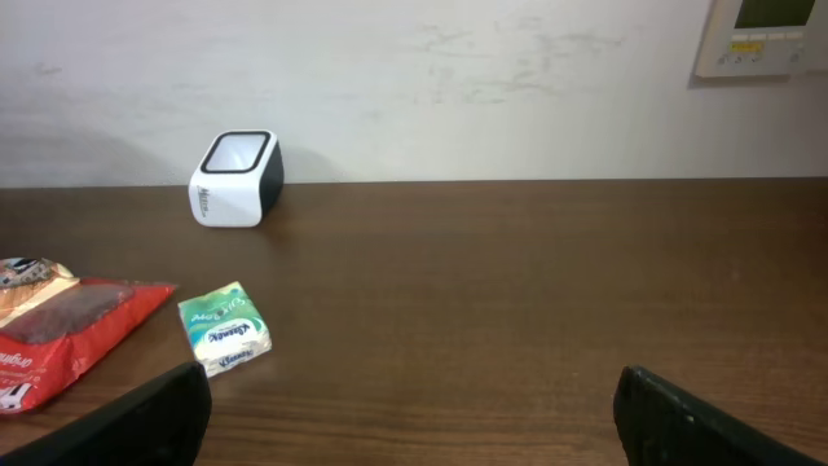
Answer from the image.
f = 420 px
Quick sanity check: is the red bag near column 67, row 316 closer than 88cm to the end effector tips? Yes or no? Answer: Yes.
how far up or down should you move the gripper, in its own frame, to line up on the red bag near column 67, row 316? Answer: Down 12.9cm.
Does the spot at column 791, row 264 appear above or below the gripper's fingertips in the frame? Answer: Above.
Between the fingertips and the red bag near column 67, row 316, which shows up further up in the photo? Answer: The red bag near column 67, row 316.
